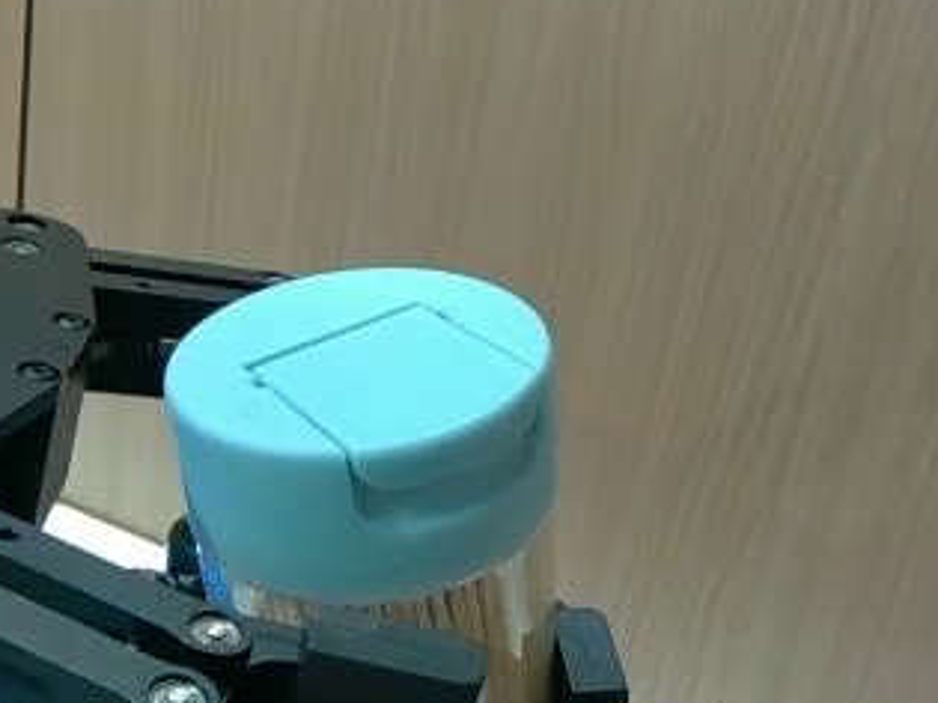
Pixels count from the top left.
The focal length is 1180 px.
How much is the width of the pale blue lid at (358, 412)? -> Probably around 4.1 cm.
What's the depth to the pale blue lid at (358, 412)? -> Looks like 12.3 cm.
